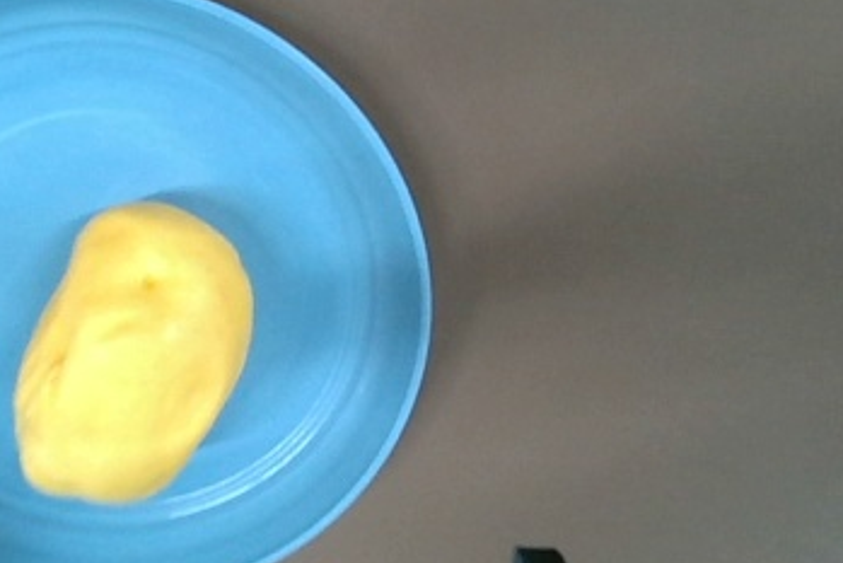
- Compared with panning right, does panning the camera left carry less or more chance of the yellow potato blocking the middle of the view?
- More
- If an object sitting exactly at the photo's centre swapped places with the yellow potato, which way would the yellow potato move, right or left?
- Right
